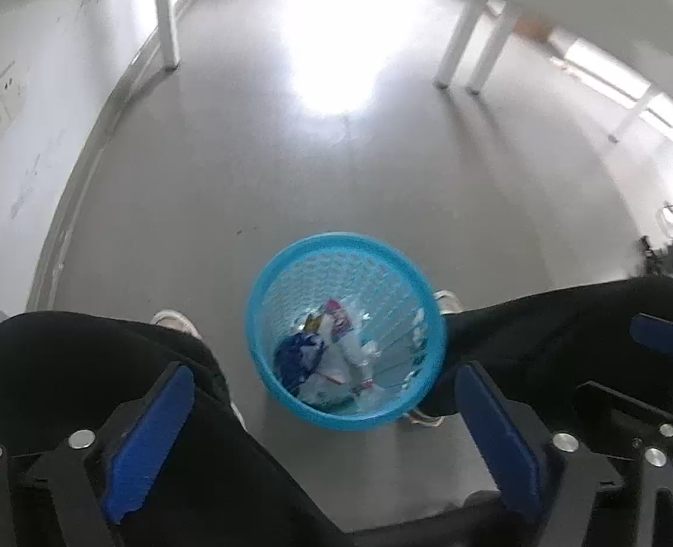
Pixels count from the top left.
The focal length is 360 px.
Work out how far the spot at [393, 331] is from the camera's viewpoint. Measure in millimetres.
604 mm
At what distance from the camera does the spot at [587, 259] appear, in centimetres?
96.7 cm
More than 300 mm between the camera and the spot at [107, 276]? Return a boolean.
true
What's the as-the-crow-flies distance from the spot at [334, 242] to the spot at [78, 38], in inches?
31.7 in
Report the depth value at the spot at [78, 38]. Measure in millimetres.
567 mm
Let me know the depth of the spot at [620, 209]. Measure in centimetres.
116.3 cm
